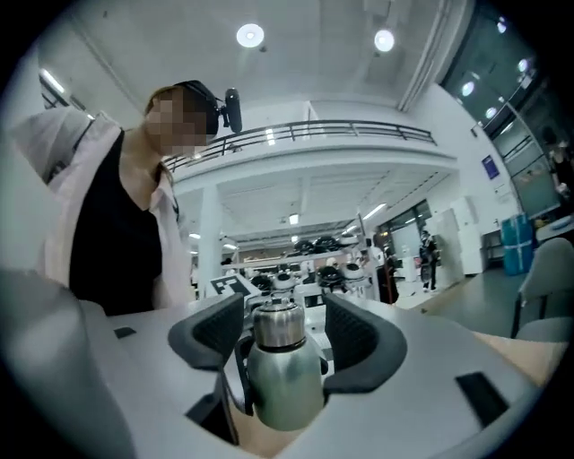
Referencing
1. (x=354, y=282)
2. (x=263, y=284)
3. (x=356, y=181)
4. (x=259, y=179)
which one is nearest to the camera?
(x=354, y=282)

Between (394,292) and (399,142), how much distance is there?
2585mm

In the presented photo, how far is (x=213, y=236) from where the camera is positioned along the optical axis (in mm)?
1724

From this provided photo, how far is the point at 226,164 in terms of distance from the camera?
194.0cm

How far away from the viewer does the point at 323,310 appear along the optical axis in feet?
5.73

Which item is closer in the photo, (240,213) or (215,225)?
(215,225)

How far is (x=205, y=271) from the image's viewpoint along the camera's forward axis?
1542 mm

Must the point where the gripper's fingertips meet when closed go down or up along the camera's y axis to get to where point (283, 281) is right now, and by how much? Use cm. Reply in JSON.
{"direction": "down", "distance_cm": 64.6}

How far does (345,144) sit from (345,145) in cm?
1.4

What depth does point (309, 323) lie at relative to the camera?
1.43m

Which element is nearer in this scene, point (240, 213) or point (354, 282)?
point (354, 282)

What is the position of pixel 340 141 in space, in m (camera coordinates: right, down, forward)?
(0.886, -1.359, 1.841)

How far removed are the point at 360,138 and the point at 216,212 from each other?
2607 mm

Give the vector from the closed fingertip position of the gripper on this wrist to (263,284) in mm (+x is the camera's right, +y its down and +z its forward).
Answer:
(-275, 720, 1617)

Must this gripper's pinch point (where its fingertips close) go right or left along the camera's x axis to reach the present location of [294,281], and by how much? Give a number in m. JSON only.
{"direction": "right", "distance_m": 0.143}

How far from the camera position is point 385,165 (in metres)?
1.91

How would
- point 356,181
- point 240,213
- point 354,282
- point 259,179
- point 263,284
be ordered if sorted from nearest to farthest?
point 354,282 < point 263,284 < point 259,179 < point 356,181 < point 240,213

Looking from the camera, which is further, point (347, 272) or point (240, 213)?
point (240, 213)

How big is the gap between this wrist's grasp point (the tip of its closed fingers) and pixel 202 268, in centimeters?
185.4

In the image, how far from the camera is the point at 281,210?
149.00 inches

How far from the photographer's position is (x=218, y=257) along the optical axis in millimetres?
1707

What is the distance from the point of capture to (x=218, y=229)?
1.86 m

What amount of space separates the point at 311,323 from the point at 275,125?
3460 millimetres

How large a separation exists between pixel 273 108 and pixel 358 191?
3.30m

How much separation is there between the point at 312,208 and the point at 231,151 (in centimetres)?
255.2

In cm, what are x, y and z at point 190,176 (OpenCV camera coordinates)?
(-161.4, -87.9, 198.3)

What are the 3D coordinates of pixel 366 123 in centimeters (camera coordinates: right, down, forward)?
(185.2, -234.6, 233.0)
